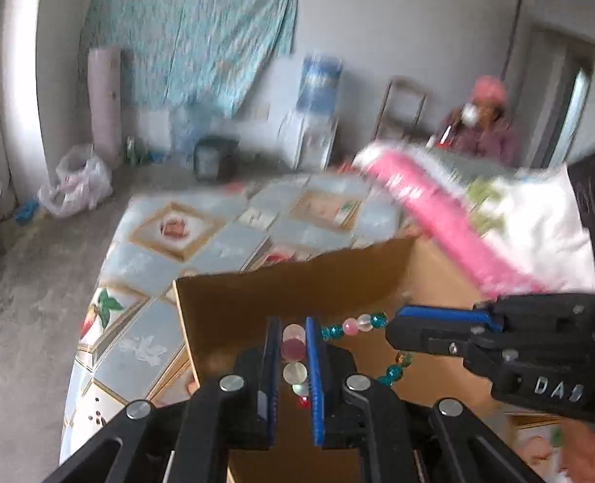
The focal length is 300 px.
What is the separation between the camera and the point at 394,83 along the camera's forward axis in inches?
74.55

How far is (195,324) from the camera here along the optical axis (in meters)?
0.289

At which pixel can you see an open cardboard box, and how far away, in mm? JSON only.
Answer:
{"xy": [240, 311], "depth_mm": 314}

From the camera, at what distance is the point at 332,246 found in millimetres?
512

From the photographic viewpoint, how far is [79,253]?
1001mm

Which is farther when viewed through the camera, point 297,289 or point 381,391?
point 297,289

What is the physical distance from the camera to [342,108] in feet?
6.409

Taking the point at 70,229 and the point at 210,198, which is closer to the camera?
the point at 210,198

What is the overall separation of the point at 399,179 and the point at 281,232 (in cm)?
39.6

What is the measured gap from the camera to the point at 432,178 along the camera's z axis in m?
0.752

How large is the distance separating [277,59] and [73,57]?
1.271 m

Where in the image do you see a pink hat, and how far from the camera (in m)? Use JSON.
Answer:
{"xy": [489, 90], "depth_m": 1.194}

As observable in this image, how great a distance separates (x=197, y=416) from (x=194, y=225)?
0.468 m

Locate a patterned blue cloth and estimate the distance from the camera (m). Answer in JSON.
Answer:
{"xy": [172, 229], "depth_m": 0.479}

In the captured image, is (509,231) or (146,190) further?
(146,190)

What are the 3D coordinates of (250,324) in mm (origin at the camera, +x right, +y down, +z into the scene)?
(-54, 96, 334)

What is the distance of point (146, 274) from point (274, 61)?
5.672ft

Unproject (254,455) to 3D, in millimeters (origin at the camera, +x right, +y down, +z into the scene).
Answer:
(-39, 199, 227)

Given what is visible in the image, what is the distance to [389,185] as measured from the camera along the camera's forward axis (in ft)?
2.487

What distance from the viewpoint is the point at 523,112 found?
2.247 metres
